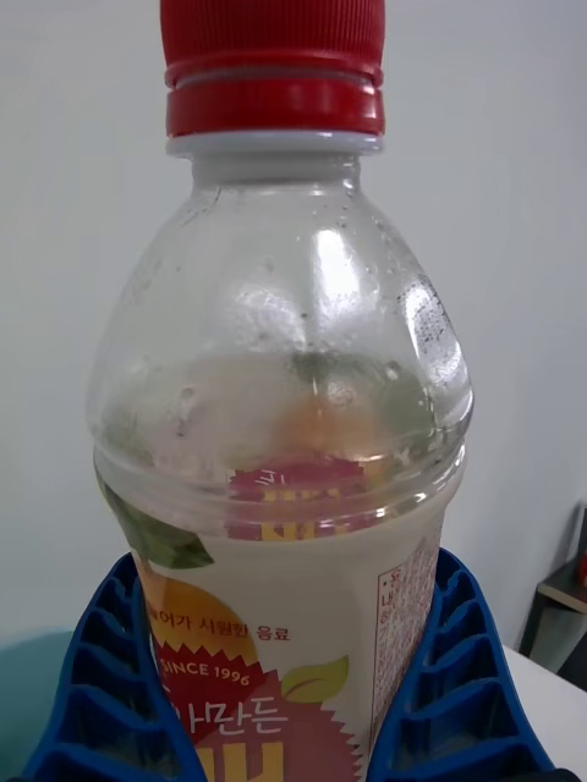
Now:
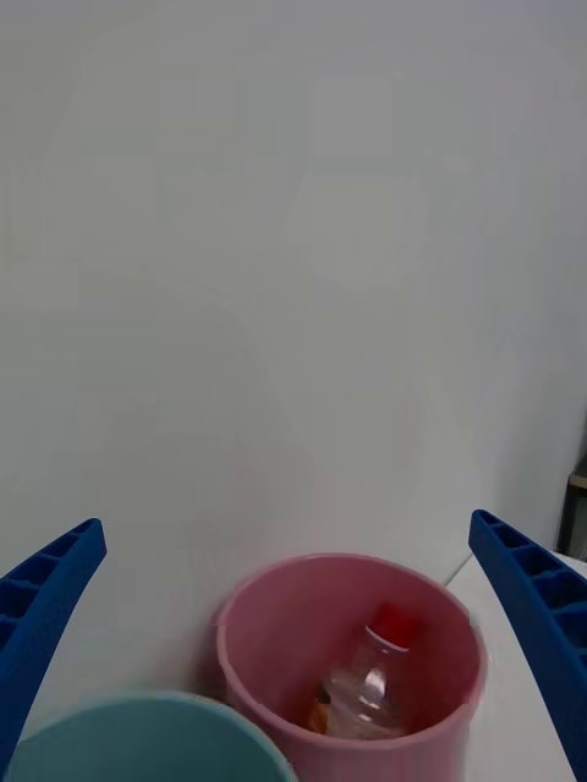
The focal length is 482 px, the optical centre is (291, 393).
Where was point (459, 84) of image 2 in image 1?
[459, 233]
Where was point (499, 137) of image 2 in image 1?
[492, 274]
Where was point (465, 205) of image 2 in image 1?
[454, 323]
